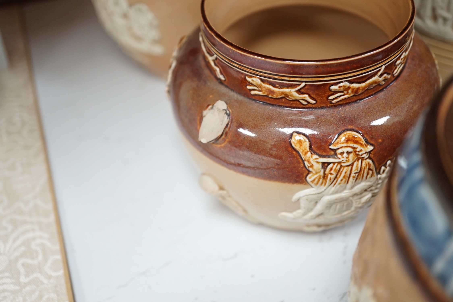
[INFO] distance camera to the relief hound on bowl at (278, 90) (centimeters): 29
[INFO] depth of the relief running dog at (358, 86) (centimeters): 29
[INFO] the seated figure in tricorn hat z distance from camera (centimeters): 30
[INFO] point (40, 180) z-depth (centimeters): 41
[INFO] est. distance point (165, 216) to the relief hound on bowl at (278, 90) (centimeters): 13
